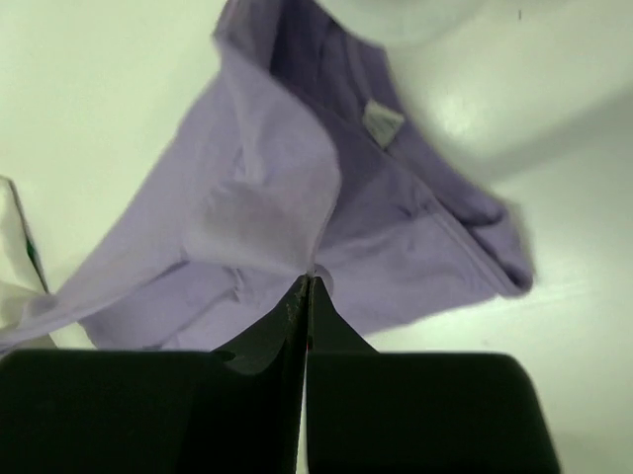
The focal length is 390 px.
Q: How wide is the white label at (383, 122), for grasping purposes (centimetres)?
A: 2.5 centimetres
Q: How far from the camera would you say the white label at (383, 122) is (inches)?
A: 10.0 inches
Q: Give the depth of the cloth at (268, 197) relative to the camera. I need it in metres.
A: 0.315 metres
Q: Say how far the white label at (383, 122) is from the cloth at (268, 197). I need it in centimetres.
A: 11.2 centimetres
